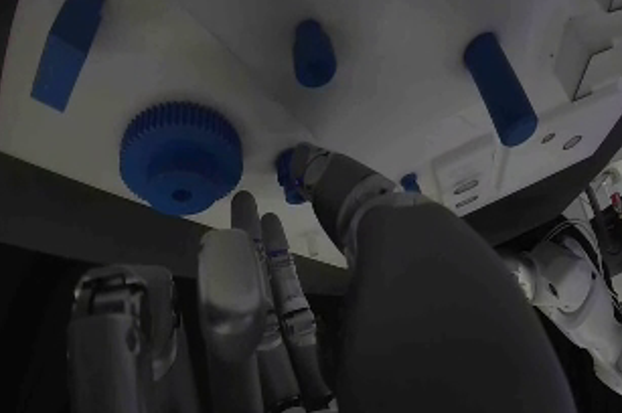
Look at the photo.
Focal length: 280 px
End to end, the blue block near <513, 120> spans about 4.0 centimetres.
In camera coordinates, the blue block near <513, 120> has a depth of 8.8 centimetres.
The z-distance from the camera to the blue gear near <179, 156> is 10.6 centimetres.
